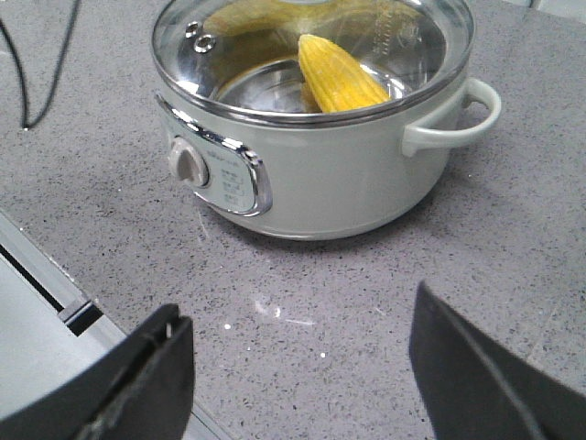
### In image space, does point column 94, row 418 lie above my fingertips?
No.

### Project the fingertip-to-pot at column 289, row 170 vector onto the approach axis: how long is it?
186 mm.

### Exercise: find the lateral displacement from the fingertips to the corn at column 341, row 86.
Right: 36 mm.

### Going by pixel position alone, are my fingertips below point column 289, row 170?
Yes.

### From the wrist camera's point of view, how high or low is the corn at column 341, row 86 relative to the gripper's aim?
Up: 36 mm.

